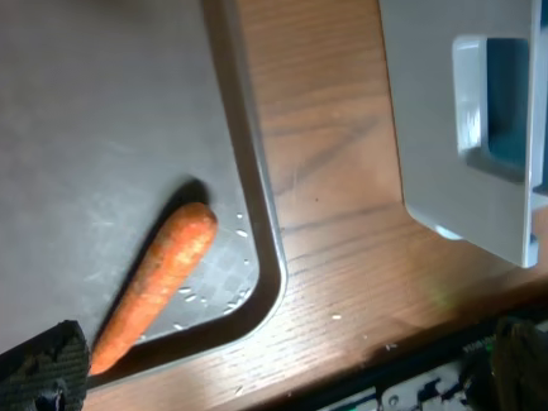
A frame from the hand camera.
Q1. Depth to the spot at pixel [263, 27], please. Use cm.
A1. approximately 21.7 cm

Q2. Depth to the spot at pixel [353, 267], please. Use cm.
A2. approximately 29.6 cm

Q3. The spot at pixel [491, 301] and the spot at pixel [534, 256]: which is further from the camera?
A3. the spot at pixel [491, 301]

Q4. Depth order question: does the spot at pixel [516, 51] come after the spot at pixel [347, 213] going away from the camera?
A4. no

Q5. Depth to the spot at pixel [195, 200], please. Use cm.
A5. approximately 24.3 cm

Q6. Between the spot at pixel [516, 51] and the spot at pixel [195, 200], what's the distance? Use cm.
A6. approximately 17.6 cm

